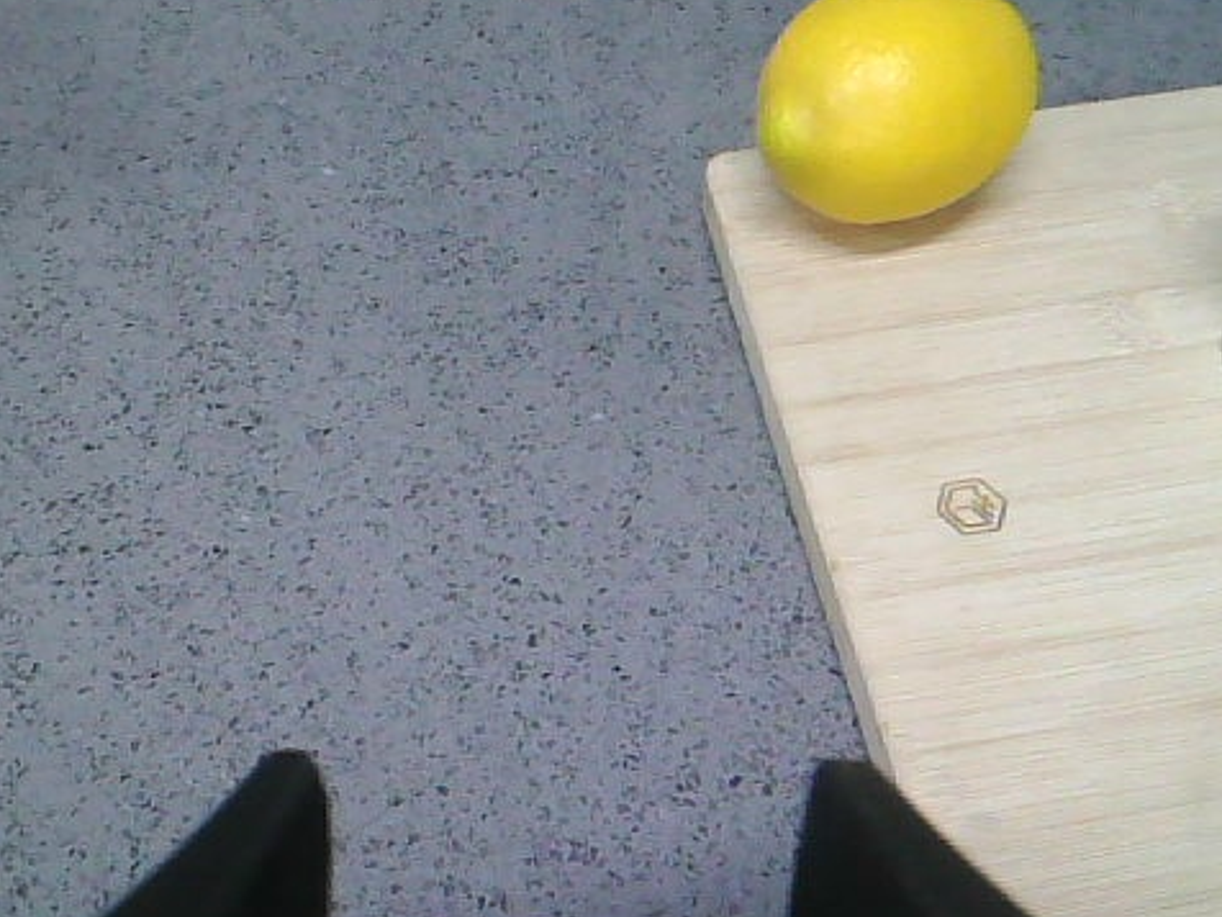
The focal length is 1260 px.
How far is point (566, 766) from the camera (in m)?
0.308
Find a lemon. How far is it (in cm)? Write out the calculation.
Pixel: (897, 88)
Opposite edges: (758, 98), (1035, 98)
Span in the image = 1035 - 758 = 277 px
True span ≈ 7.4 cm
Depth = focal length × true span / span in the image = 1260 × 7.4 / 277 = 33.7 cm
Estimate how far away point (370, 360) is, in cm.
37.9
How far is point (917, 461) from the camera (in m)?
0.331
